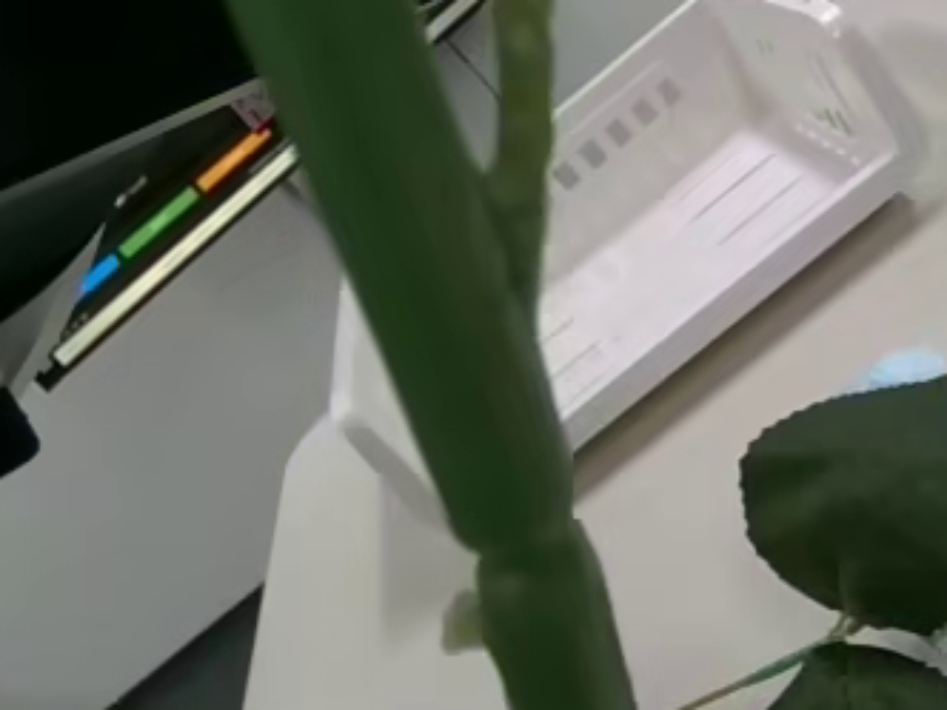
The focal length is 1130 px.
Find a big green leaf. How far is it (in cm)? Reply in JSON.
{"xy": [874, 508], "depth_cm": 36.1}
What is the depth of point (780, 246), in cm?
62.4
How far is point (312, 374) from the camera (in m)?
2.485
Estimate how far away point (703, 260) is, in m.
0.749
